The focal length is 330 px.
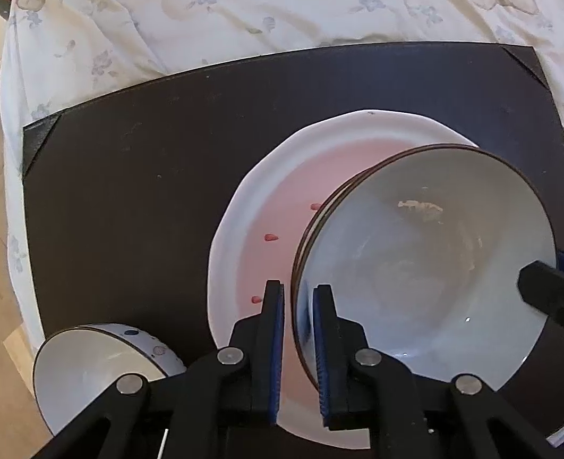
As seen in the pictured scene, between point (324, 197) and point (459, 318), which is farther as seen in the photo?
point (324, 197)

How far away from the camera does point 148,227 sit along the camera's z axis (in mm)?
213

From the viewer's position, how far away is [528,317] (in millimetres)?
107

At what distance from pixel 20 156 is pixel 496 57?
43.1 cm

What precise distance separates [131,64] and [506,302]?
0.948 feet

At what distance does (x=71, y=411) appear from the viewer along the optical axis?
0.163m

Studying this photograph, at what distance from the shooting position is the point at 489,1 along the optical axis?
217mm

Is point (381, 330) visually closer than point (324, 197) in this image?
Yes

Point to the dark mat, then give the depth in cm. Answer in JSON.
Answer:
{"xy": [135, 167], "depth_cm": 21.4}

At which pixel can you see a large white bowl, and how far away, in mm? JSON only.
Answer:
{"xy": [432, 274], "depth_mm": 141}

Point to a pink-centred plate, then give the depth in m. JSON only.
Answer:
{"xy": [273, 210], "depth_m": 0.185}

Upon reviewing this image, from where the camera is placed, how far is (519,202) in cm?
10.7

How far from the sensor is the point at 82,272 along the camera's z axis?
0.213m

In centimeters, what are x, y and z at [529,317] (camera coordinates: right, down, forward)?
(10.5, 4.0, 10.7)

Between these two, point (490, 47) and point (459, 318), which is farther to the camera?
point (490, 47)

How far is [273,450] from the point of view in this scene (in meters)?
0.208

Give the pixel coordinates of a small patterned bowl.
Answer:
(103, 369)

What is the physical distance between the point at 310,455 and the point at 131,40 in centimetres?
35.7

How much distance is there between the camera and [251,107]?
8.50 inches

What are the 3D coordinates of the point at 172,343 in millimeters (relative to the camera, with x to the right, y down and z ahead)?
(-77, 81, 211)

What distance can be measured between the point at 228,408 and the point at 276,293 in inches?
1.91
